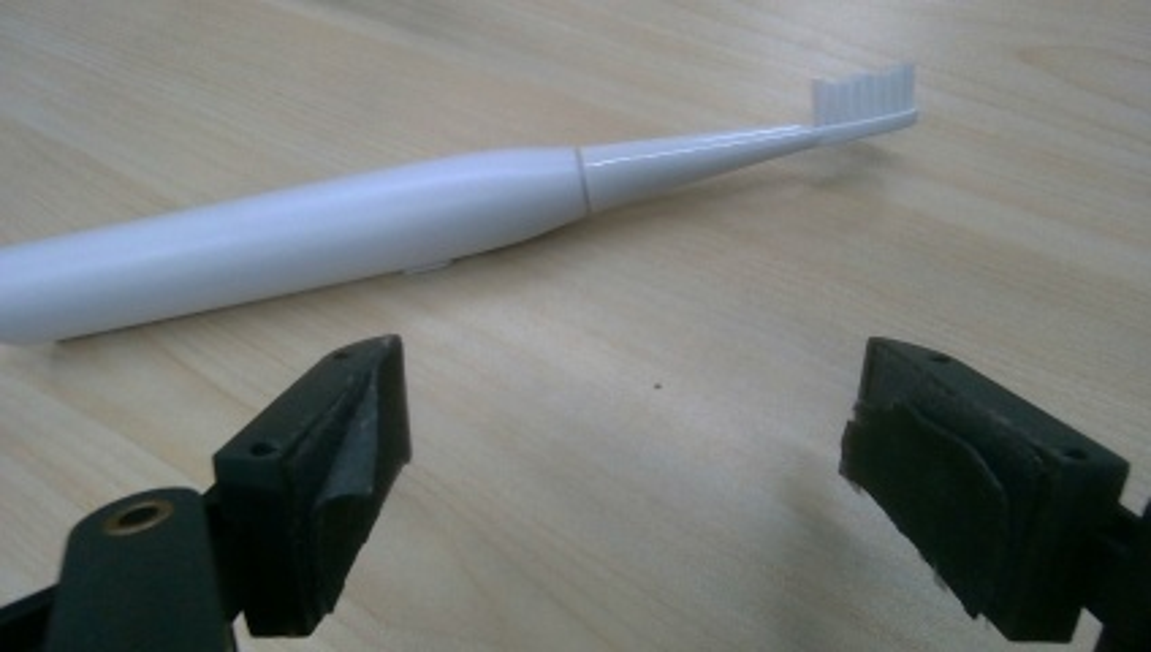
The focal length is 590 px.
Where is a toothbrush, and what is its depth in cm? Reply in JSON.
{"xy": [340, 229], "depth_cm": 14.1}
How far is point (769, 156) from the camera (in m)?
0.145
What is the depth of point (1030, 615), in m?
0.064
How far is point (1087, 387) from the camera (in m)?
0.119
